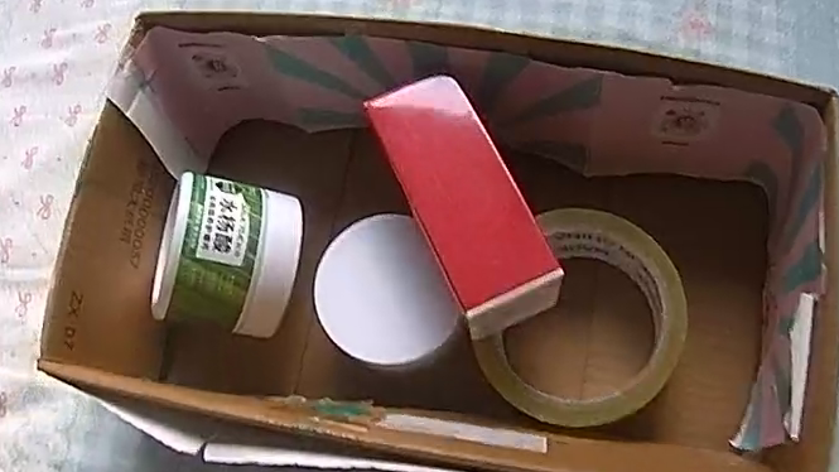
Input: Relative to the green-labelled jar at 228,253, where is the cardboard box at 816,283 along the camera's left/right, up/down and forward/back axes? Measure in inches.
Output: 9.2in to the right, 0.6in down and 2.1in back
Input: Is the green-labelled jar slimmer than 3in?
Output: yes
